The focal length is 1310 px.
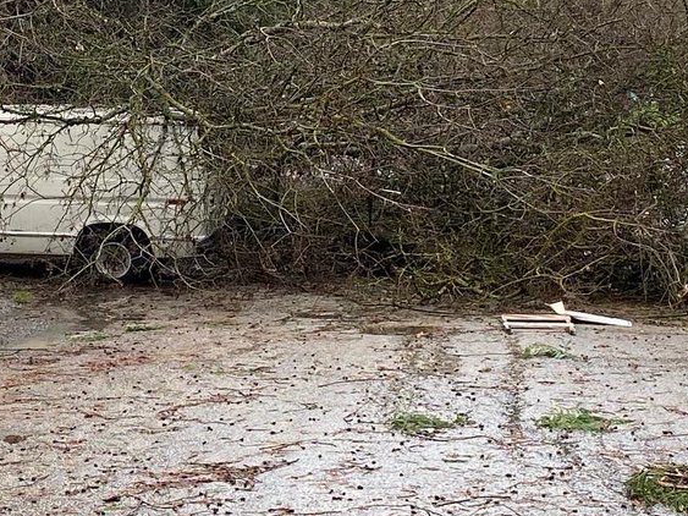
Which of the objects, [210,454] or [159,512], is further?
[210,454]

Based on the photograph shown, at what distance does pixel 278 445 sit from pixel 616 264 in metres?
6.42

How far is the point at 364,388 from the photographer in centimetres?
863

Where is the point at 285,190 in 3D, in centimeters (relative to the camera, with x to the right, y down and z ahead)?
(-58, -68, 1298)

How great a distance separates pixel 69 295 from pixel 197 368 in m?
4.21

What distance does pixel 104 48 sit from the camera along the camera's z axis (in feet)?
41.7

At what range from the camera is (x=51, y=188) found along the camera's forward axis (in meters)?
13.3

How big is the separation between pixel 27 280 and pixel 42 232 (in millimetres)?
763

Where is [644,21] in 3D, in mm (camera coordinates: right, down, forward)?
(3489, -2744, 15103)

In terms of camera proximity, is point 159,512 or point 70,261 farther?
point 70,261

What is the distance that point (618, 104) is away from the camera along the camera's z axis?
44.7ft

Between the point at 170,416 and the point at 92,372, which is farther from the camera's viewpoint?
the point at 92,372

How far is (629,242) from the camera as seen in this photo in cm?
1218

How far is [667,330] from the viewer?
439 inches

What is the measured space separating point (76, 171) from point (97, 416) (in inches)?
232

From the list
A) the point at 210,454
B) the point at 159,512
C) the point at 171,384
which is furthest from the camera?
the point at 171,384

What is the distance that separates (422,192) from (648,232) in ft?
7.42

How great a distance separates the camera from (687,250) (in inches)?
480

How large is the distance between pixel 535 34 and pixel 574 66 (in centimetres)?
73

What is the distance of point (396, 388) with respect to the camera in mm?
8633

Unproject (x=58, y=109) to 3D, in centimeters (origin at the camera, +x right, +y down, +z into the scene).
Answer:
(-285, -148, 1286)

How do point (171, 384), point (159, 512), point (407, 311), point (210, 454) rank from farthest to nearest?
point (407, 311), point (171, 384), point (210, 454), point (159, 512)

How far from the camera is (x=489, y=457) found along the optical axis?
6840 millimetres
